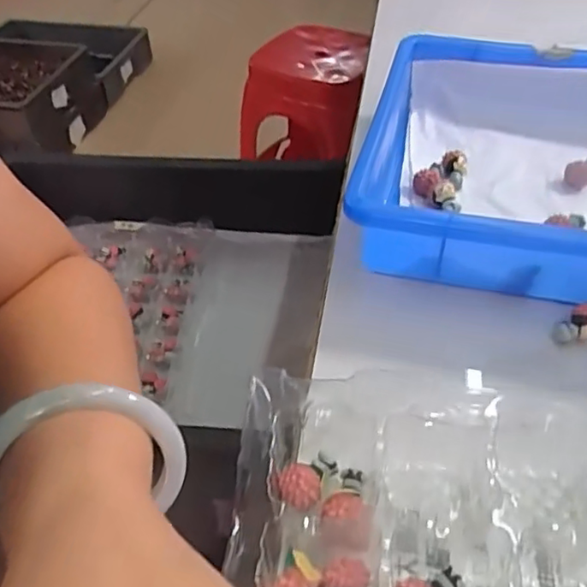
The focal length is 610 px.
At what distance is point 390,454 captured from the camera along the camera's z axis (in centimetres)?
29.6

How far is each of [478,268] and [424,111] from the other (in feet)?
0.69

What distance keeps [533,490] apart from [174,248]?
0.61m

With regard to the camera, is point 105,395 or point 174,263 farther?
point 174,263

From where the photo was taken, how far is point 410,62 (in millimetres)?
495

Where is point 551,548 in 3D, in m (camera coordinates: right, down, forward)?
(0.113, 0.111, 0.262)

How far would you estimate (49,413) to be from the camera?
190 millimetres

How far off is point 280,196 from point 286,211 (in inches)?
0.95

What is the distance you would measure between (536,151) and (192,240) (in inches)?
20.13

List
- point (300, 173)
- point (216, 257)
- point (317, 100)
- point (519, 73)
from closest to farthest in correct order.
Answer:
point (519, 73)
point (300, 173)
point (216, 257)
point (317, 100)

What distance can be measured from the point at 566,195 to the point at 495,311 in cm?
13.5

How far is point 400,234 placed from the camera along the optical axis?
1.130ft

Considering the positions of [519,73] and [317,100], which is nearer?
[519,73]

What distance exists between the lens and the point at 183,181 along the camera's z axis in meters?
0.80

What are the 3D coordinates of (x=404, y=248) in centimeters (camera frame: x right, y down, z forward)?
(6.6, -2.7, 35.8)

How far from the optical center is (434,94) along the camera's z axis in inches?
19.87

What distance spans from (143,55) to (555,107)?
2135 millimetres

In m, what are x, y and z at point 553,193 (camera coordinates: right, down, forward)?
(0.193, -0.074, 0.447)

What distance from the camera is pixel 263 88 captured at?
1346mm

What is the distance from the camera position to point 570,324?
342 millimetres

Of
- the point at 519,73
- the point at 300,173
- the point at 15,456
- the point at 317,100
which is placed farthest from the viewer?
the point at 317,100

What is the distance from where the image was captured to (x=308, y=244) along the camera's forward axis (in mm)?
839
